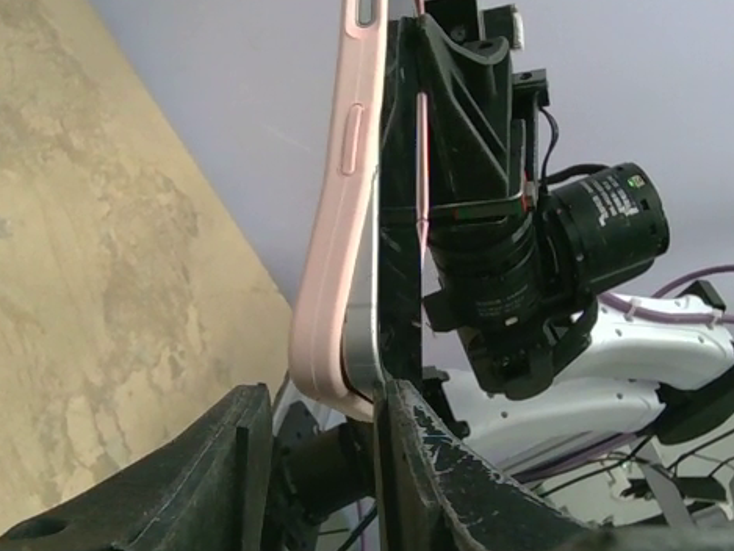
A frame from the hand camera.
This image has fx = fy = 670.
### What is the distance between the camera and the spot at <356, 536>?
Looks like 0.581 meters.

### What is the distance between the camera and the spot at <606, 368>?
Looks like 0.487 meters.

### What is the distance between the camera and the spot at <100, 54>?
Looks like 0.659 meters.

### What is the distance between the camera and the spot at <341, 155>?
Looks like 0.150 meters.

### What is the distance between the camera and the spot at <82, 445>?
Looks like 0.380 meters.

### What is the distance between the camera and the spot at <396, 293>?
Looks like 0.186 meters.

